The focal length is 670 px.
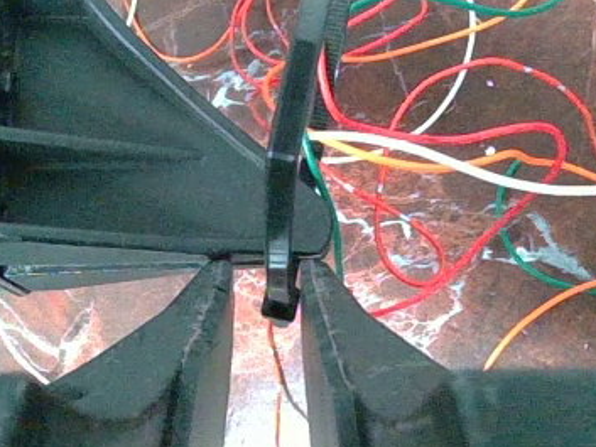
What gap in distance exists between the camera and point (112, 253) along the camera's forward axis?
0.137 meters

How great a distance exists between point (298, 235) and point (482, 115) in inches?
4.68

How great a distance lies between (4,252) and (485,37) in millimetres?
181

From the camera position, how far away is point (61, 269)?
5.89 inches

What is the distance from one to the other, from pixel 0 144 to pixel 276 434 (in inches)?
6.62

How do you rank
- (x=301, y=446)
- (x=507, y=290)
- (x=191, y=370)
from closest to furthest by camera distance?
1. (x=191, y=370)
2. (x=507, y=290)
3. (x=301, y=446)

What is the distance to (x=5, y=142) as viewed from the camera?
0.132 m

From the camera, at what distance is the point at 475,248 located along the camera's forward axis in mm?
233

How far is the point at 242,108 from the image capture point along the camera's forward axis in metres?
0.280

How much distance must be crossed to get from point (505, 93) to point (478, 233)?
50mm

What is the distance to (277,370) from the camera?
0.262 metres

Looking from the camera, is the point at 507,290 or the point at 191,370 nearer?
the point at 191,370

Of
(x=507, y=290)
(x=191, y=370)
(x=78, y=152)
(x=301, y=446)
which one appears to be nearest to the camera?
(x=191, y=370)

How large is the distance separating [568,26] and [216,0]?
0.483ft

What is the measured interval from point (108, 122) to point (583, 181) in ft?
0.508

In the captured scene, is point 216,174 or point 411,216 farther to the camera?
point 411,216

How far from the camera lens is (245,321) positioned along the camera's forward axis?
10.63 inches

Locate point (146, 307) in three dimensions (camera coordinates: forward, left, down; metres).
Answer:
(0.290, 0.067, 0.037)

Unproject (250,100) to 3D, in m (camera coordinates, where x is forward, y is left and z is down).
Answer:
(0.278, 0.020, -0.052)

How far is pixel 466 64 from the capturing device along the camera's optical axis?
0.240 m

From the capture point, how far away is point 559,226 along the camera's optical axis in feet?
0.731

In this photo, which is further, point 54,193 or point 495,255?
point 495,255

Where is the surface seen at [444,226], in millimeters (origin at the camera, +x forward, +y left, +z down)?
(239, -52, 1)
